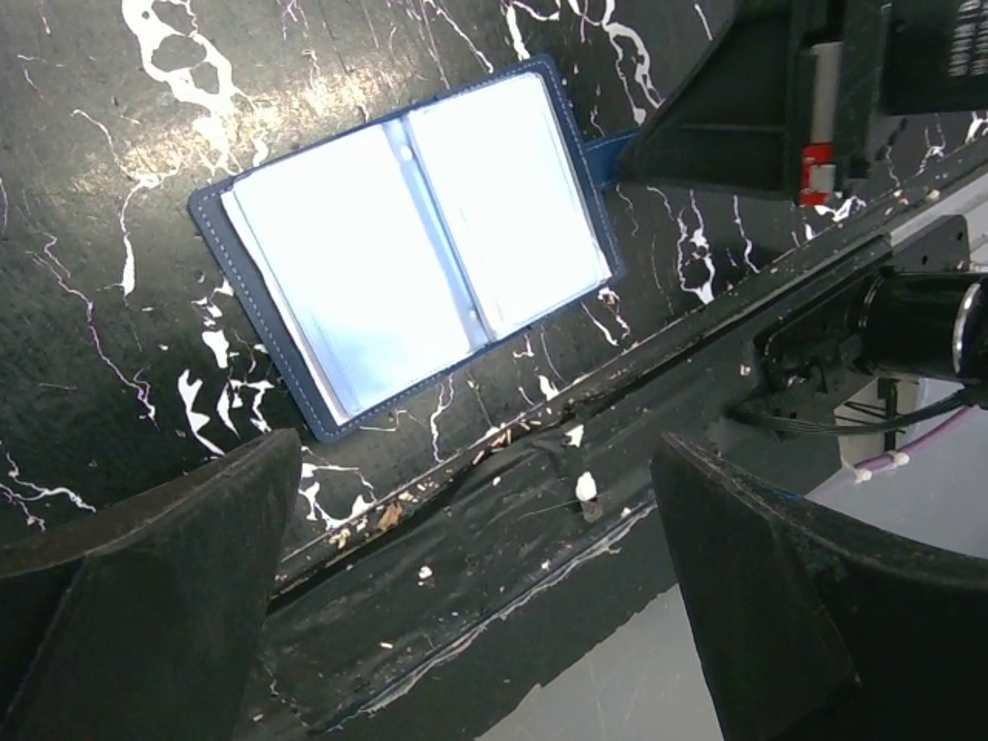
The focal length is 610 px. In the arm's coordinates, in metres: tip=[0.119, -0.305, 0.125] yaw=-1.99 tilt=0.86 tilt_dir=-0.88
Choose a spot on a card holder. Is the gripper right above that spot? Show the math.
Card holder: at (389, 250)
Going straight down, the gripper lands at: (360, 391)
Error right in the image ~ 0.012 m
Error up in the image ~ 0.055 m
Image right, in the arm's axes = (cos(yaw), sin(yaw)) = (cos(-1.99), sin(-1.99)) = (-0.407, -0.913)
Image up, in the arm's axes = (-sin(yaw), cos(yaw)) = (0.913, -0.407)
Move = error right * image right + error up * image up = 0.012 * (-0.407, -0.913) + 0.055 * (0.913, -0.407) = (0.045, -0.033) m
Target = tip + move = (0.119, -0.305) + (0.045, -0.033) = (0.164, -0.338) m
Distance to move = sqrt(0.045**2 + (-0.033)**2) = 0.056 m
Lined up (within 0.02 m)? 0.056 >= 0.02, so no
